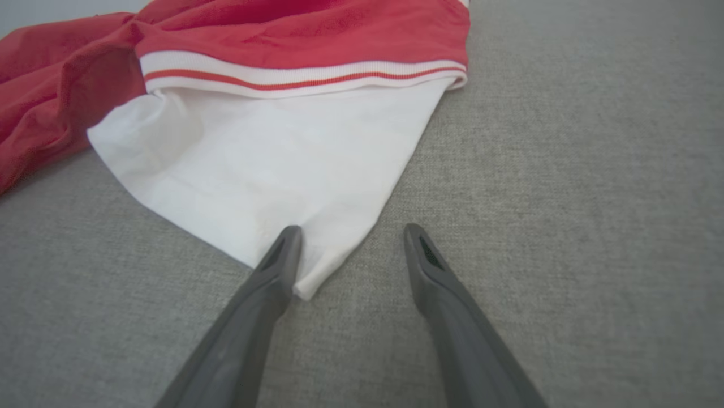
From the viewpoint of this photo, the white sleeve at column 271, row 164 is 5.0 inches away.
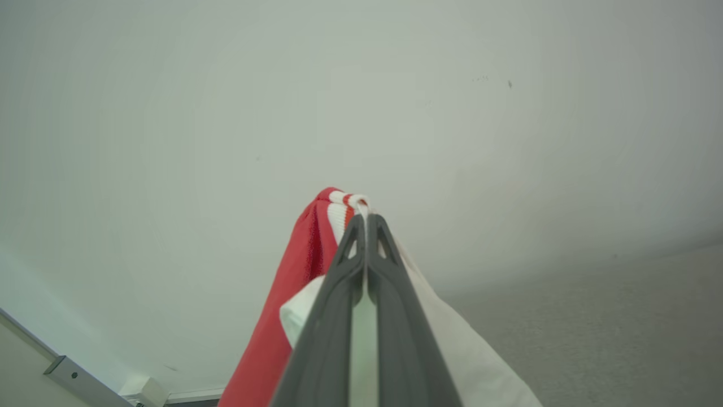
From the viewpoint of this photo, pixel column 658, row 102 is 14.0 inches away.
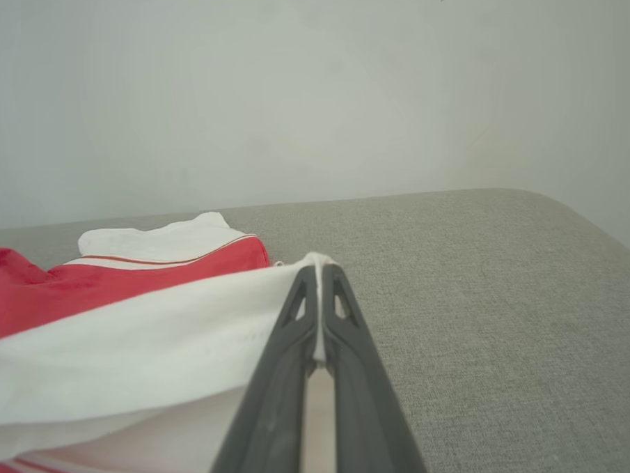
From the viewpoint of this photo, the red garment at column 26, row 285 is 9.5 inches away.
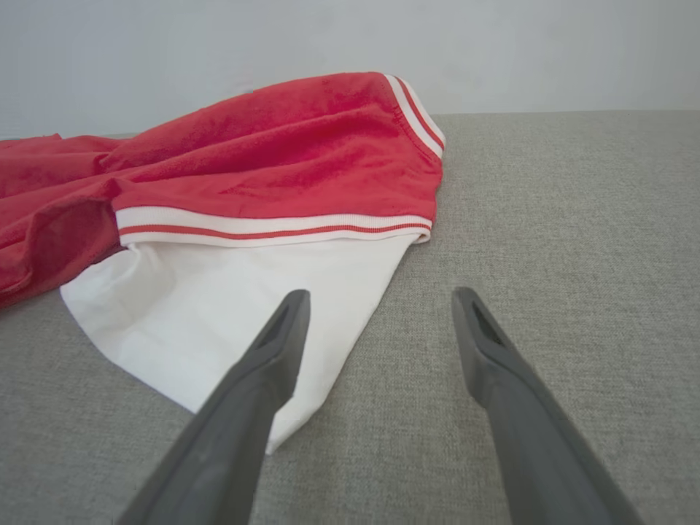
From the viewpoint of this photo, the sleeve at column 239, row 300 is 6.9 inches away.
